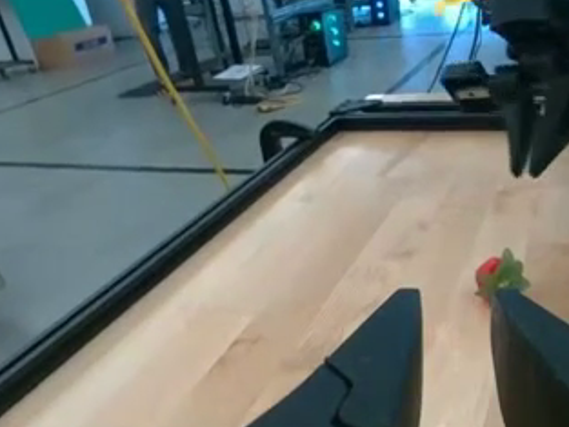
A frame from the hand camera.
Q1. Which one is closer up, point (240, 126) or point (373, 133)?
[1] point (373, 133) [2] point (240, 126)
A1. 1

Q2. For point (342, 186) and point (213, 260), how much farther from the camera is the first?
[1] 10 cm [2] 3 cm [3] 7 cm [4] 5 cm
A2. 1

Q3. How much distance separates the camera from point (375, 253)?
[1] 138 cm [2] 51 cm [3] 227 cm [4] 84 cm
A3. 2

